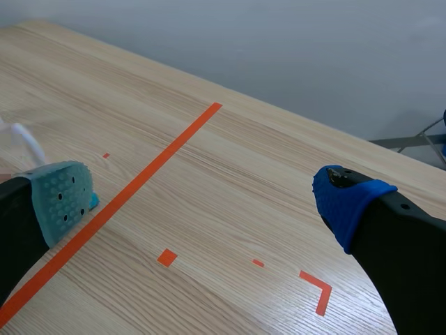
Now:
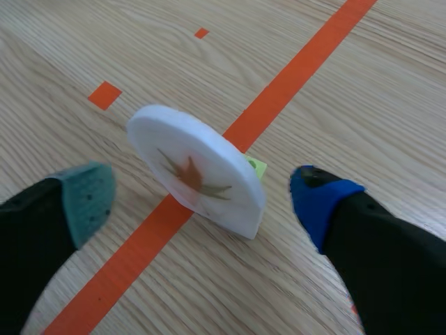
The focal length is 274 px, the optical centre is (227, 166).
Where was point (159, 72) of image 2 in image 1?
hidden
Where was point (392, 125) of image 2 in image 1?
[185, 191]
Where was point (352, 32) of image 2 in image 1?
[175, 153]
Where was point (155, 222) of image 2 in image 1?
[78, 238]
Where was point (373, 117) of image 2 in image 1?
[178, 189]
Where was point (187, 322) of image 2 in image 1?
[89, 275]
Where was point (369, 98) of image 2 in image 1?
[177, 181]
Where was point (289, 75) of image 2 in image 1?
[144, 173]
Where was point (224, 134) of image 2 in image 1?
[112, 200]
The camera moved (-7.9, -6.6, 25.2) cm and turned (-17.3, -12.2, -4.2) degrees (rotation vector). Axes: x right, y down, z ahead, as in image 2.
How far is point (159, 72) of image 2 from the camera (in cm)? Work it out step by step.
Match in image 1: hidden, so can't triangulate
Depth by eye: about 20.6 cm
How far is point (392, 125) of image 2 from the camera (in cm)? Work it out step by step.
Match in image 1: (185, 191)
Lens distortion: small
Without the rotation = (185, 191) rotated by (17.3, 12.2, 4.2) degrees = (245, 106)
Shift in x = 245 - 392 = -147 px
Pixels from centre = 245 - 227 = 18 px
Depth = (focal length * move right - pixels from centre * move ahead) / shift = (274 * (-7.9) - 18 * 25.2) / (-147) = (-2164.6 - 453.6) / (-147) = -2618.2 / (-147) = 17.8 cm
